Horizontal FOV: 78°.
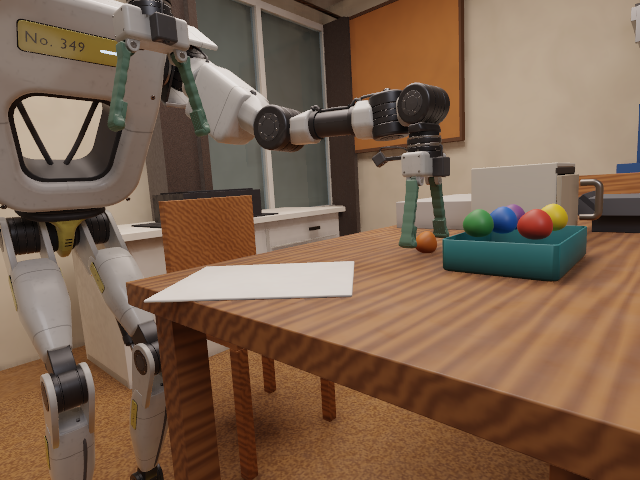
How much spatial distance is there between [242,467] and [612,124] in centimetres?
294.5

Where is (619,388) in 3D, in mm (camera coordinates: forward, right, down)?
(257, 196, 97)

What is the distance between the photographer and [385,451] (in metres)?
1.360

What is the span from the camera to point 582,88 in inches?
104.79

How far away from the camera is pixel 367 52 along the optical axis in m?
3.620

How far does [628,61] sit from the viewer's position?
2.485 m

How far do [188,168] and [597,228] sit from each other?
2.326 m

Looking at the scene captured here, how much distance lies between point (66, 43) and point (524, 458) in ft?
5.614

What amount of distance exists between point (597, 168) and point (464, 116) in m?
1.013

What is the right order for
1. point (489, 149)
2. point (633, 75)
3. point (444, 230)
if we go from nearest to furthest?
point (444, 230) → point (633, 75) → point (489, 149)

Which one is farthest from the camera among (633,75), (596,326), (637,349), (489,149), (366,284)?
(489,149)

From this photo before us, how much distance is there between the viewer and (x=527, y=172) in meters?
0.765

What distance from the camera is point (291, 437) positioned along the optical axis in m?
1.466

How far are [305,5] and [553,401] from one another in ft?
12.835

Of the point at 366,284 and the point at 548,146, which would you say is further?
the point at 548,146

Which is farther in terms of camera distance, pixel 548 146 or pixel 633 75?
pixel 548 146

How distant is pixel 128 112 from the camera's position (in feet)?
3.240

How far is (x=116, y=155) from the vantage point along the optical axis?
1045mm

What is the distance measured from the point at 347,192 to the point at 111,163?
3059 mm

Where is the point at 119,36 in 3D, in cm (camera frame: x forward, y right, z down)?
(56.7, -28.9, -29.4)

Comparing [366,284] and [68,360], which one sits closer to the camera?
[366,284]

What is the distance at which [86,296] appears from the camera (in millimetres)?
2148

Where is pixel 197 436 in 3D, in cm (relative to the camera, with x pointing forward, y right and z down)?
(68.2, -21.3, 34.1)
